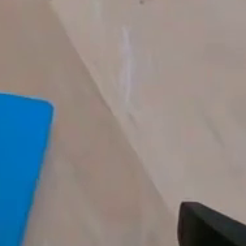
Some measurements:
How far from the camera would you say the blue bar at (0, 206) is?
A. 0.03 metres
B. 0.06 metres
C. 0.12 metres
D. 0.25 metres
C.
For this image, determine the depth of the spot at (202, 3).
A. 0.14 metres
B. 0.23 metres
B.
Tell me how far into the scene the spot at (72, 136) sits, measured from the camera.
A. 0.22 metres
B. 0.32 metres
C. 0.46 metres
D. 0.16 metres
D.
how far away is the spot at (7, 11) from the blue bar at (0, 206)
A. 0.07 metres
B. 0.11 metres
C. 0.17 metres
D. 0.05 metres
B.
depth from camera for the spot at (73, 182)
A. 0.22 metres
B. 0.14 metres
B.
